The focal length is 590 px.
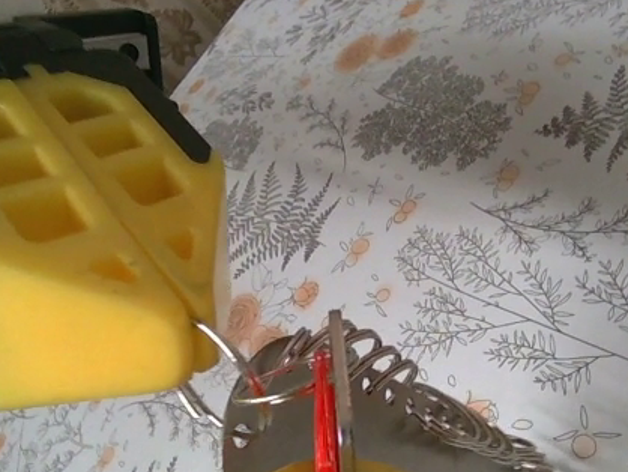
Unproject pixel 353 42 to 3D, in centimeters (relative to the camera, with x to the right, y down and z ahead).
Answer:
(3.3, -16.0, 49.5)

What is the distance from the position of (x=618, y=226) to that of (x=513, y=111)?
106 millimetres

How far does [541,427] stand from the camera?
9.09 inches

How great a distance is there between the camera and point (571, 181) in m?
0.288

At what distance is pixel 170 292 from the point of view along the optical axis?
3.45 inches

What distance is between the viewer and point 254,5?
680mm

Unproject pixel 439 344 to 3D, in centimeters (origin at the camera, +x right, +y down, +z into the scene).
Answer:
(6.1, 5.3, 28.3)

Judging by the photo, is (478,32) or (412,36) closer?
(478,32)

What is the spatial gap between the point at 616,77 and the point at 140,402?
1.169 feet

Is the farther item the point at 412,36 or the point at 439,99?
the point at 412,36

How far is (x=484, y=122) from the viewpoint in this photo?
34.9cm

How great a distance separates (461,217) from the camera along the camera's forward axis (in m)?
0.319

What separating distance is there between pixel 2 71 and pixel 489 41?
0.338m

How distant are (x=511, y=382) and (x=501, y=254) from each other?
6.8cm

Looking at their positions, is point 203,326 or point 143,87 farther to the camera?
point 143,87

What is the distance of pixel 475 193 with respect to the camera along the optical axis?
0.323m

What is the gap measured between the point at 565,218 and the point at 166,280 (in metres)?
0.237

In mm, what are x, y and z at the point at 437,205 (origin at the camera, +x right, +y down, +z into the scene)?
(71, -17, 335)

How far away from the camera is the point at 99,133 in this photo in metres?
0.109

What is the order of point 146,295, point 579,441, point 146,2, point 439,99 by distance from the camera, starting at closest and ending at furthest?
point 146,295 < point 579,441 < point 439,99 < point 146,2

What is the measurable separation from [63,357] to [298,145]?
383mm

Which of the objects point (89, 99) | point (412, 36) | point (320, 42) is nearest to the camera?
point (89, 99)

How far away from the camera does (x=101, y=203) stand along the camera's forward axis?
0.314 ft
